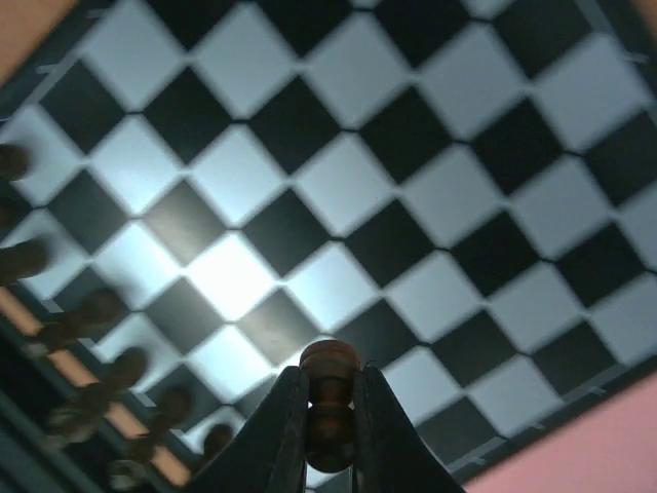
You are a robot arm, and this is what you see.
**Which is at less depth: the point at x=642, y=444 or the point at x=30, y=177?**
The point at x=30, y=177.

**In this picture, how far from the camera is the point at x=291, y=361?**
19.0 cm.

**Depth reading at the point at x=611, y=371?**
18.2 cm.

